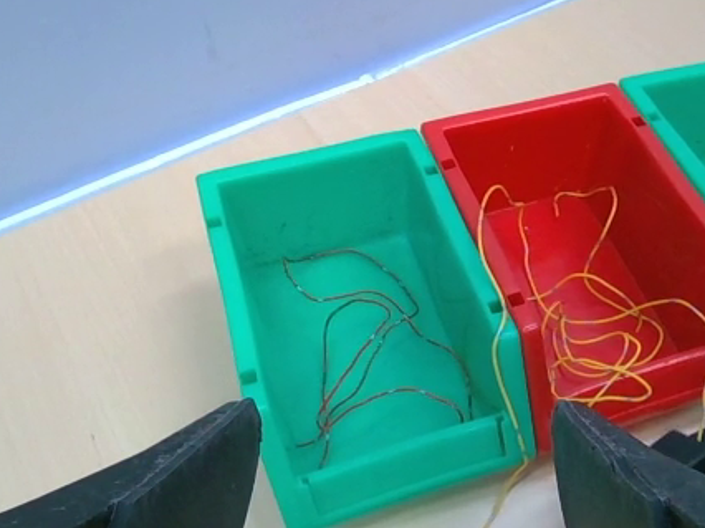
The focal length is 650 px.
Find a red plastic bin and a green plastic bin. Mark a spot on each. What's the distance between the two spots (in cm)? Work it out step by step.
Red plastic bin: at (581, 141), depth ~ 37.2 cm
Green plastic bin: at (371, 196), depth ~ 37.6 cm
Difference in the image plane ~ 12.5 cm
Depth difference = 37.6 - 37.2 = 0.4 cm
Total distance = sqrt(difference in the image plane**2 + depth difference**2) = sqrt(12.5**2 + 0.4**2) = 12.5 cm
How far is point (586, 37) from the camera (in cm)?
52.3
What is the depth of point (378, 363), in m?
0.362
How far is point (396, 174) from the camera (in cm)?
36.3
